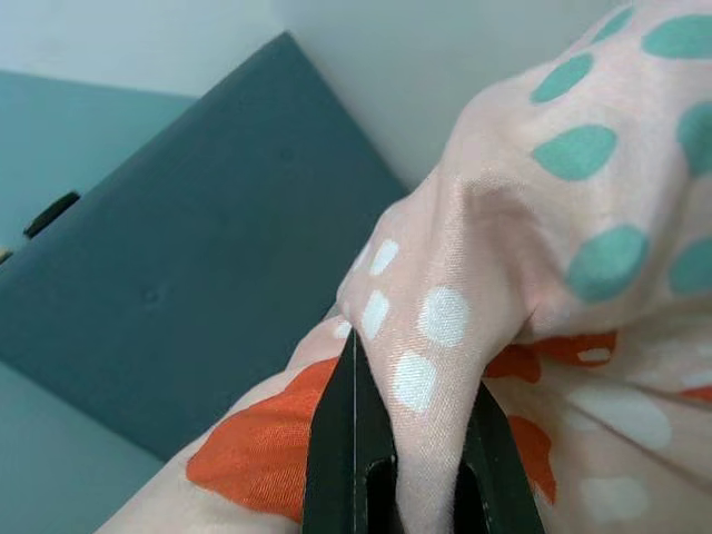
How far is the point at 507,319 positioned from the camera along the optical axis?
0.236 ft

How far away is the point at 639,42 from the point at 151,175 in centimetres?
88.0

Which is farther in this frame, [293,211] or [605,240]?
[293,211]

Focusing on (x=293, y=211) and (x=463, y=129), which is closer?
(x=463, y=129)

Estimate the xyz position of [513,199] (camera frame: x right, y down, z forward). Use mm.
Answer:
(24, -9, 69)

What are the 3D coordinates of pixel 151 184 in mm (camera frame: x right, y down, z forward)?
(-380, -141, 834)

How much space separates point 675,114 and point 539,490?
0.270ft

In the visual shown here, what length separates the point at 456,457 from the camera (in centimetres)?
6.6

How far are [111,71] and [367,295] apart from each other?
971mm

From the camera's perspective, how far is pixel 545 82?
8.4cm

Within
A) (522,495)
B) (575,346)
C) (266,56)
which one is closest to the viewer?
(522,495)

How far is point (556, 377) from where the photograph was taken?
10.6 cm

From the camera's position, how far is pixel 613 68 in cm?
7.5

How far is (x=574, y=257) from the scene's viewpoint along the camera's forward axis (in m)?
0.07

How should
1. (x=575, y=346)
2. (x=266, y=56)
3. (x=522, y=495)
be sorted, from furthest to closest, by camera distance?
(x=266, y=56)
(x=575, y=346)
(x=522, y=495)

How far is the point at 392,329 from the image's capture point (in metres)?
0.08

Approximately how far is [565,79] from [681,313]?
47 millimetres

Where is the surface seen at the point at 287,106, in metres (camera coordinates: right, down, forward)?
(-0.149, -0.330, 0.967)

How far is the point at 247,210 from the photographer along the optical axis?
914mm

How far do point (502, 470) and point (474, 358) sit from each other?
1.7cm

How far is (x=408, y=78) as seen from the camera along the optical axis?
0.94 meters

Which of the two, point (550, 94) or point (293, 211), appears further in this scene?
point (293, 211)
